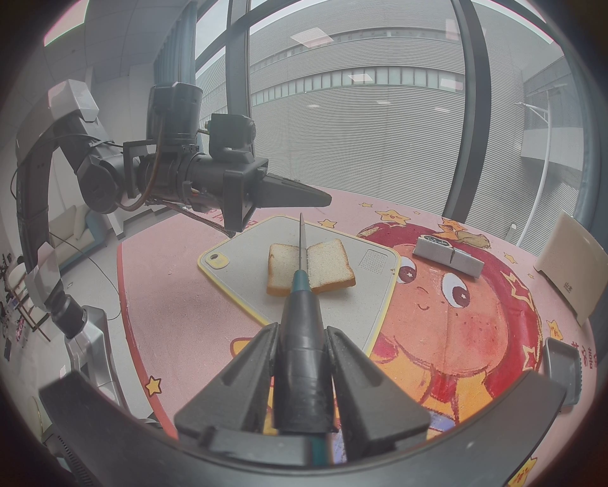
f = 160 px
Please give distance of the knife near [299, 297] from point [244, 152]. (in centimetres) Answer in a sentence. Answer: I get 13.1 cm.
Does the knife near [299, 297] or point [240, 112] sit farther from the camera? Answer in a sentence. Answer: Point [240, 112] is further away.
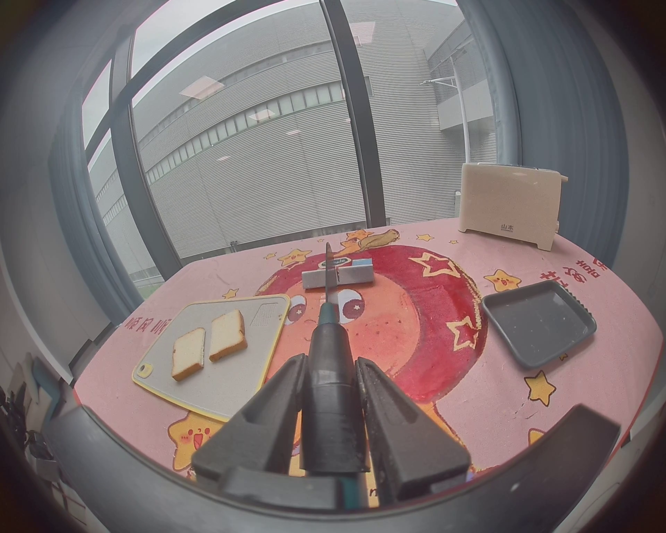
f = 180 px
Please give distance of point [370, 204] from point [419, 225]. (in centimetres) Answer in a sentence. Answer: I get 32.8 cm.
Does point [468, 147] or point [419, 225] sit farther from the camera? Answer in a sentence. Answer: Point [468, 147] is further away.
